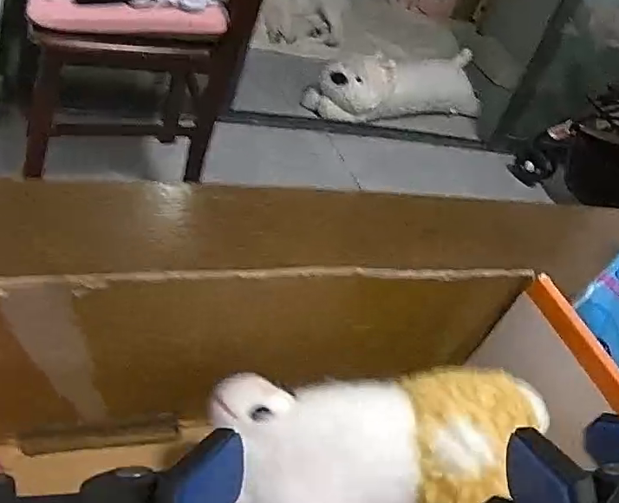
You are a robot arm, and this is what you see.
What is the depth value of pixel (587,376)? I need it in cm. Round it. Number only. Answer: 22
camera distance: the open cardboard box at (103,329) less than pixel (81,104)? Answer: yes
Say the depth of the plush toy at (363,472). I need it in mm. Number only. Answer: 183
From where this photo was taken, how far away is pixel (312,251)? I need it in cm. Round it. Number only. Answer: 32
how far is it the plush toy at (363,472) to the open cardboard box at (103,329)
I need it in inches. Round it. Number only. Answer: 3
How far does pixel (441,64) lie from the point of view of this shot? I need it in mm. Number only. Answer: 2308
